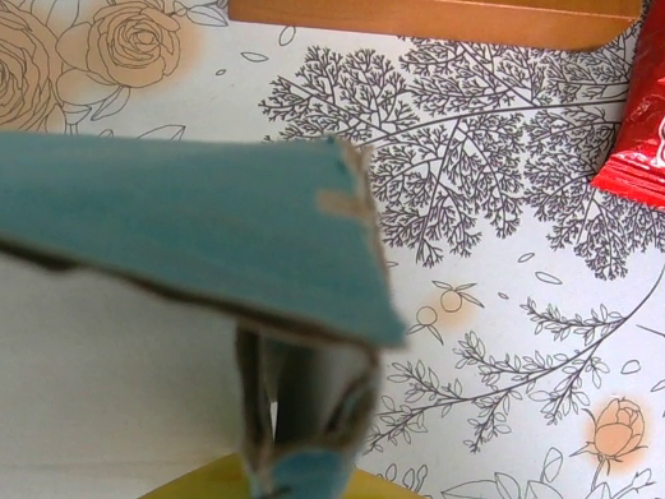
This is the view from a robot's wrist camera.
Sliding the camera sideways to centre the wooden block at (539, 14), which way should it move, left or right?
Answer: right
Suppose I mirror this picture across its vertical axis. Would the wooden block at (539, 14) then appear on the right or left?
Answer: left
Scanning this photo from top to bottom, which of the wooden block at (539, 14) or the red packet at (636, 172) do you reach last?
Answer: the red packet
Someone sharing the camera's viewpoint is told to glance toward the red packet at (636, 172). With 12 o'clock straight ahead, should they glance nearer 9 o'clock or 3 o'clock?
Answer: 3 o'clock
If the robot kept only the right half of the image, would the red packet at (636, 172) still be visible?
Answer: yes
